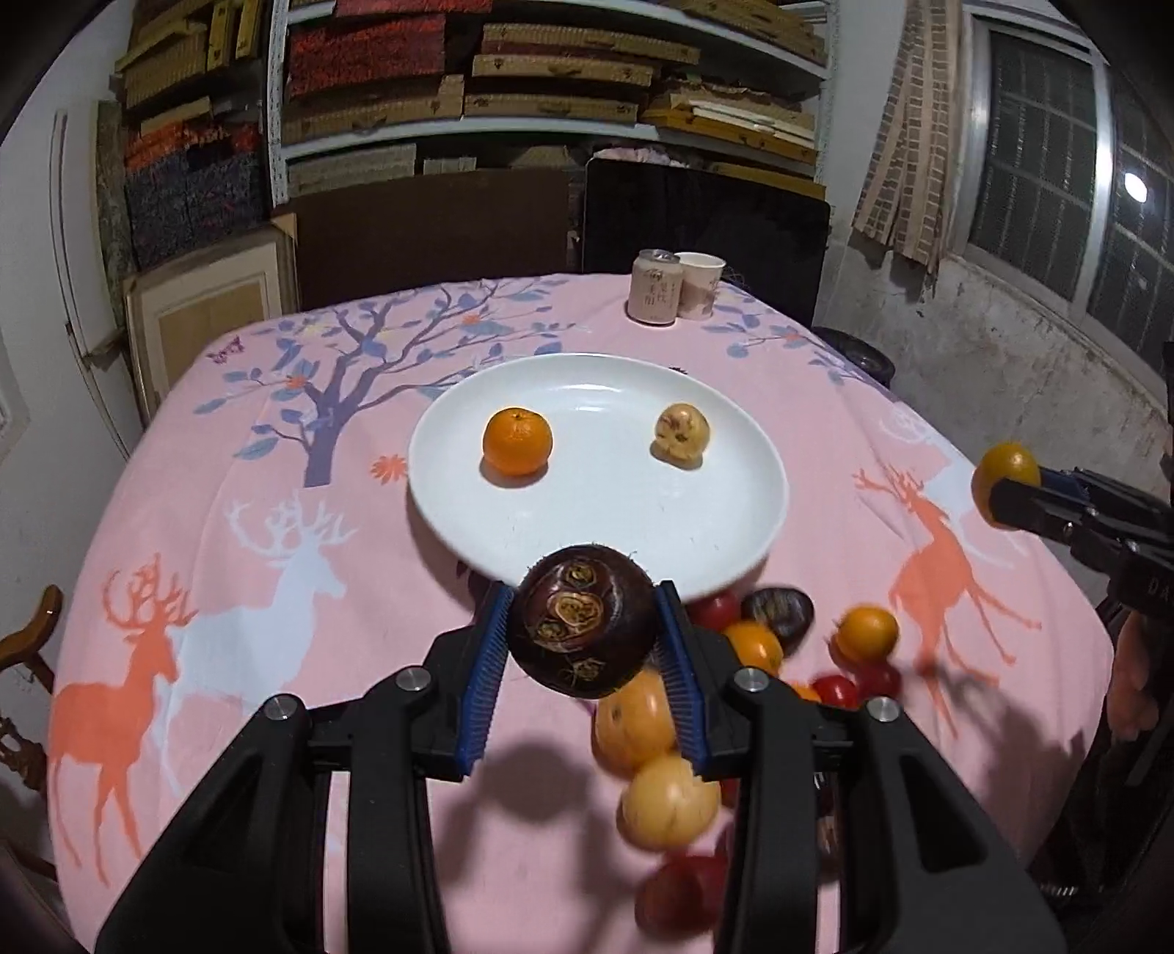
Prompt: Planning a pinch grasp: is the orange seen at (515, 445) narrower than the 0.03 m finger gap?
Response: No

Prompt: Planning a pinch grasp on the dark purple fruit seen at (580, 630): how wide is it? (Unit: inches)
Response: Roughly 1.4 in

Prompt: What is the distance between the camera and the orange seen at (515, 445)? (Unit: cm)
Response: Roughly 28.6 cm

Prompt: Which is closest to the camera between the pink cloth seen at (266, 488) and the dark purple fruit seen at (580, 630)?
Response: The dark purple fruit

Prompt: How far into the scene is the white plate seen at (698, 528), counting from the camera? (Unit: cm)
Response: Roughly 28.7 cm

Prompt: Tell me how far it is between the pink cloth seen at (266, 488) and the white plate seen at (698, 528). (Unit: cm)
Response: Roughly 32.0 cm

